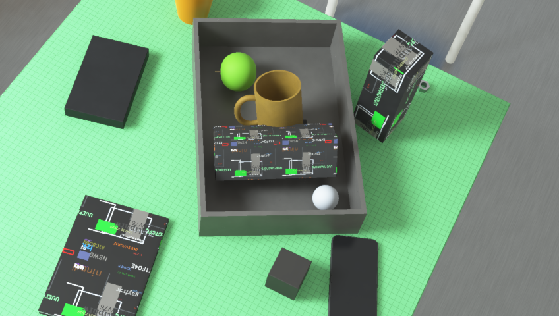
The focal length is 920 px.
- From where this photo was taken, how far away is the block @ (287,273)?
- about 4.6 feet
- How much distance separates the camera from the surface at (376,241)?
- about 4.9 feet
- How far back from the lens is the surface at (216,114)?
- about 5.2 feet
